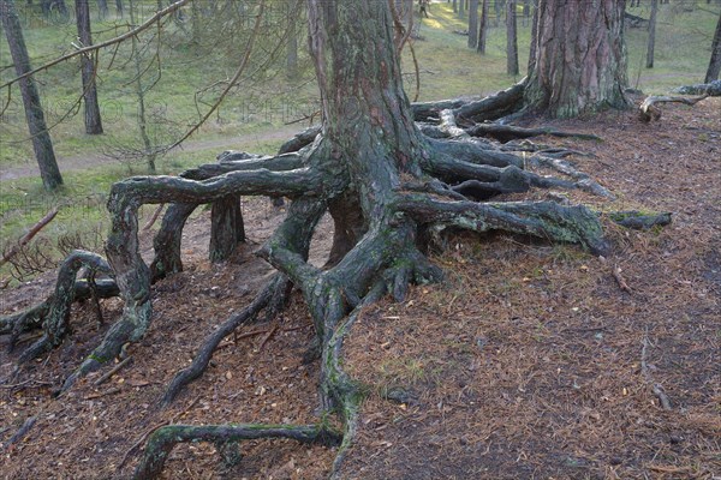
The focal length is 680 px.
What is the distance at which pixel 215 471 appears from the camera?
14.4 feet

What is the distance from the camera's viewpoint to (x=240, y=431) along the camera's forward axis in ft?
13.7

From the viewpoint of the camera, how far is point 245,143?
21.1 m

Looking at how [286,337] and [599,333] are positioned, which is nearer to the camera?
[599,333]

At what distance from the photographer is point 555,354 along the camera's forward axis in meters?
4.16

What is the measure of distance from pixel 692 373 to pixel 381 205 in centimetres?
261

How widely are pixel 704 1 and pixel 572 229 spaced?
59.9 m

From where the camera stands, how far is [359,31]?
18.0ft

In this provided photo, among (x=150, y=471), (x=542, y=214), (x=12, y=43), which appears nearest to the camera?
(x=150, y=471)

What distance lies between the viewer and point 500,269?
5191 millimetres

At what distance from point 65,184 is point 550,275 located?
50.8 feet

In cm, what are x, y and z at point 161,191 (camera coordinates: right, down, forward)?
(-168, -41, 573)

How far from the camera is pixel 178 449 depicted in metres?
4.75

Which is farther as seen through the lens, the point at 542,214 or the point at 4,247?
the point at 4,247

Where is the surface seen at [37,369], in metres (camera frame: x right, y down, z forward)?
(-3.16, 1.27, 6.63)

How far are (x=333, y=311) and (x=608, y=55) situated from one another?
5.40m

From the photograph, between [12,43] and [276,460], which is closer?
[276,460]

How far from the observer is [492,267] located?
5.24 meters

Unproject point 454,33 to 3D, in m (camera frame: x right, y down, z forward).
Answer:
(6.85, -15.06, 49.16)

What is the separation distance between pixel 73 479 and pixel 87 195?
12.9 m

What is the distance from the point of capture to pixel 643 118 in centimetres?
845

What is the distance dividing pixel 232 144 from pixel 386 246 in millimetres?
16656

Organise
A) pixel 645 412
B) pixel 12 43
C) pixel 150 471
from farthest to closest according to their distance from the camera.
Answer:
pixel 12 43, pixel 150 471, pixel 645 412
